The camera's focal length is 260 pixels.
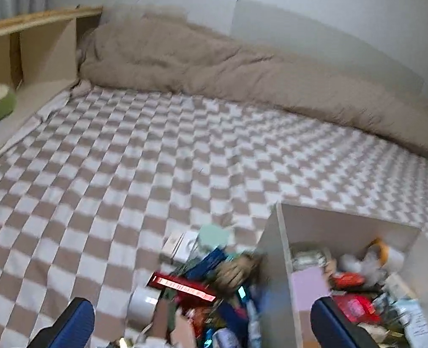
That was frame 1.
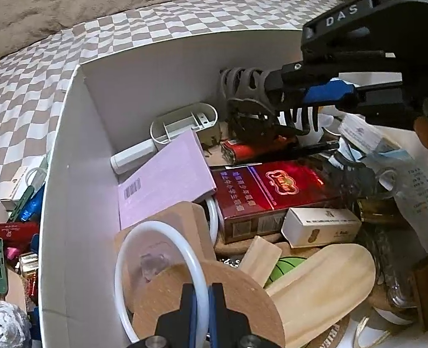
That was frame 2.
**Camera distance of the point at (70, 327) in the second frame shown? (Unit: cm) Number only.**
8

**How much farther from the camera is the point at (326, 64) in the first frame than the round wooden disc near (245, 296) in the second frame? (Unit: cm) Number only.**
90

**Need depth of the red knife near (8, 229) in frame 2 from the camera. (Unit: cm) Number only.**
18

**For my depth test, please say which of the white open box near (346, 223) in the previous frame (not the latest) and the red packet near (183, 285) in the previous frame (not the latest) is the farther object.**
white open box

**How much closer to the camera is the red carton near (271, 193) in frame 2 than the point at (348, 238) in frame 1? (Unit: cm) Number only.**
19

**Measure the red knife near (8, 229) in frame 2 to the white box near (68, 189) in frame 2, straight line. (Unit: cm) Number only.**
13

